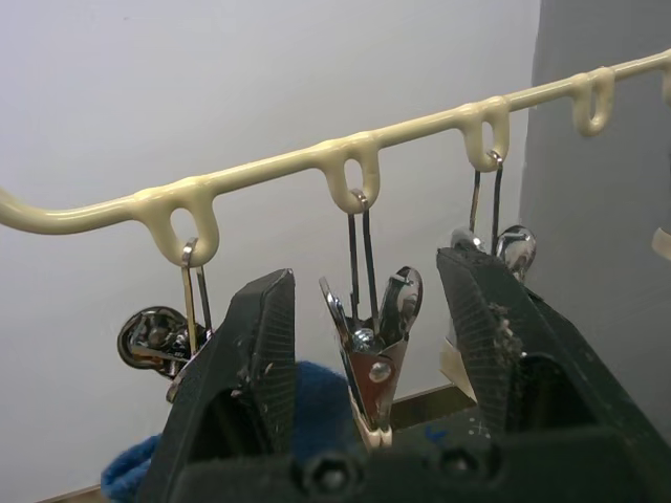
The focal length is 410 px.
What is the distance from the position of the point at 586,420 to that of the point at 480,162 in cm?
14.9

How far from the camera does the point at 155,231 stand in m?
0.135

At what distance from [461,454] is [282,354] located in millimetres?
39

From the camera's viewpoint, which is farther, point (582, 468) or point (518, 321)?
point (518, 321)

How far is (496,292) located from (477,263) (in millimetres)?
13

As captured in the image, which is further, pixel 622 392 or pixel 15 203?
pixel 15 203

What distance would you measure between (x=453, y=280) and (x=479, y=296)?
1.8 cm

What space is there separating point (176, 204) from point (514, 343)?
111 mm

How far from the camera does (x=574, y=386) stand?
2.47 inches

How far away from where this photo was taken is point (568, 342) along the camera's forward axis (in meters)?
0.067

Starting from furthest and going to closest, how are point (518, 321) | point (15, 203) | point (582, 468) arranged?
point (15, 203)
point (518, 321)
point (582, 468)

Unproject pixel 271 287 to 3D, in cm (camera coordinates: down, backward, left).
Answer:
(0.8, -9.1, 1.5)

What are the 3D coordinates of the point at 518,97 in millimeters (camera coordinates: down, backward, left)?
(-66, -180, -79)

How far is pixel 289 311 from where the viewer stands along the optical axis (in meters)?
0.100

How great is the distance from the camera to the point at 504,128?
0.186 metres

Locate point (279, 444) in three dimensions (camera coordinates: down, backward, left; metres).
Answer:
(0.034, -0.072, 0.010)

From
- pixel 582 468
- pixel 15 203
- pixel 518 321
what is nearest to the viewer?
pixel 582 468

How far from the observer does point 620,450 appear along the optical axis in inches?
2.00

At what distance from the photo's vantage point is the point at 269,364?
0.244 ft

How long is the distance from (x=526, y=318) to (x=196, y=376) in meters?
0.057

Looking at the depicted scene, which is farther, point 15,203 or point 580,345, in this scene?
point 15,203

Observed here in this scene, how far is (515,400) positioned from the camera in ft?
0.218

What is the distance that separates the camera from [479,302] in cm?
7.7
